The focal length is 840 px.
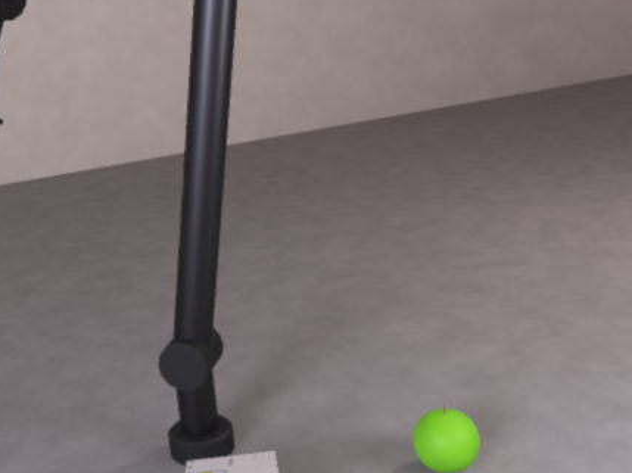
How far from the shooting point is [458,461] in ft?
3.26

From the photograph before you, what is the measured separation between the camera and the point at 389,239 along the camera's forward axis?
78.77 inches

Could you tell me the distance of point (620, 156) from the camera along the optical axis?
270.4 centimetres

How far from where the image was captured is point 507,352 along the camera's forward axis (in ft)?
4.41

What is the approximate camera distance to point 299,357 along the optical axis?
4.519ft

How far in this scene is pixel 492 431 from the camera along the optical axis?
1.11m

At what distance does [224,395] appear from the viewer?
49.60 inches

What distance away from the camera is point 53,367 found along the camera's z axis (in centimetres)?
140.2

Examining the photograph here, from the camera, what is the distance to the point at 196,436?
42.20 inches
